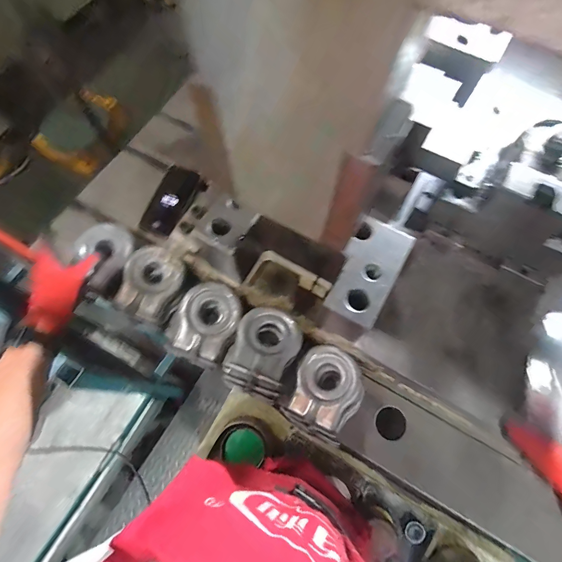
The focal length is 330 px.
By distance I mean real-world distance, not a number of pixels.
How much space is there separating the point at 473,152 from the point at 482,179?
59 millimetres

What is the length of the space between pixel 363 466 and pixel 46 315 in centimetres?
51.3

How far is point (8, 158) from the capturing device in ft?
6.24

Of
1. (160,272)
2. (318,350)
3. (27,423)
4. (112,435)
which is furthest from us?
(112,435)

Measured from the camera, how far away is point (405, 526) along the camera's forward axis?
1.620ft

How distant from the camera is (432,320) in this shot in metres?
0.47

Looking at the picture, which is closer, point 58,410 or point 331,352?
point 331,352

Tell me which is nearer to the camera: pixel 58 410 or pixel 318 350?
pixel 318 350

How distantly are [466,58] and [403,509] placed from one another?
70.0 cm

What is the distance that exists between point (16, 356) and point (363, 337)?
0.44 m

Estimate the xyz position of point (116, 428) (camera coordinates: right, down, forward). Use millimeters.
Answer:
(-444, 397, 884)

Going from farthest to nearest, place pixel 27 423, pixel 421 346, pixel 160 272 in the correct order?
pixel 160 272, pixel 421 346, pixel 27 423

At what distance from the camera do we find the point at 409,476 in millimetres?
524

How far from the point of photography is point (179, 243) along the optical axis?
0.47 metres

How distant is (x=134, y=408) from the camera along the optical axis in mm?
911

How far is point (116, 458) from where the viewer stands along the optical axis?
87.6 cm

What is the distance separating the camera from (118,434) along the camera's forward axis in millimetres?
879

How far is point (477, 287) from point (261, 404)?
15.30 inches

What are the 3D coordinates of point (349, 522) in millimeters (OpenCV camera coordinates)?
(88, 309, 421)

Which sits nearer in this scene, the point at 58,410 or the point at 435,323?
the point at 435,323

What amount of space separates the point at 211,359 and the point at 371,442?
293 mm

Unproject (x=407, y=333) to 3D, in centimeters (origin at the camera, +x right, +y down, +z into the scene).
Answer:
(18.1, 7.5, 47.2)

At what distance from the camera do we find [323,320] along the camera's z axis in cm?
54.3
